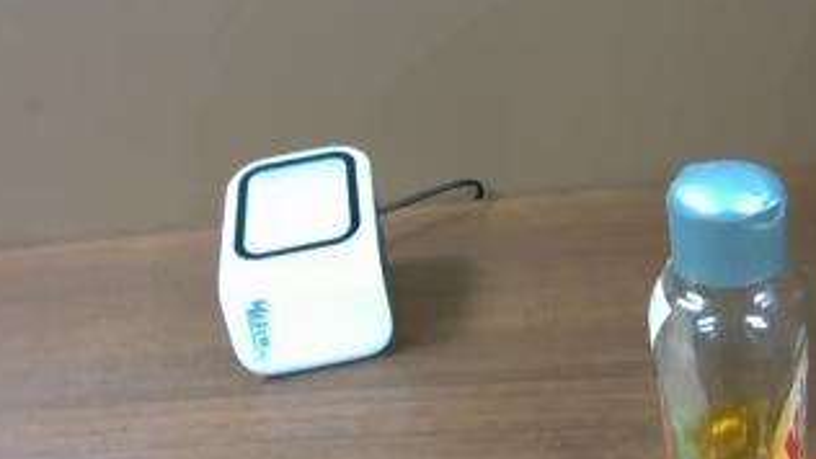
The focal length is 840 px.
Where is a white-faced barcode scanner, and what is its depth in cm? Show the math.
Pixel: (303, 272)
Endpoints: (221, 272), (380, 250)
Size in pixels = √((380 − 221)² + (272 − 250)²) = 161 px
True size ≈ 8.7 cm
Depth = focal length × true size ÷ size in pixels = 840 × 8.7 ÷ 161 = 45.4 cm
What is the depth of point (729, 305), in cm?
21.7
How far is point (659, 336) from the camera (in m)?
0.231
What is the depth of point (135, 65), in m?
0.620
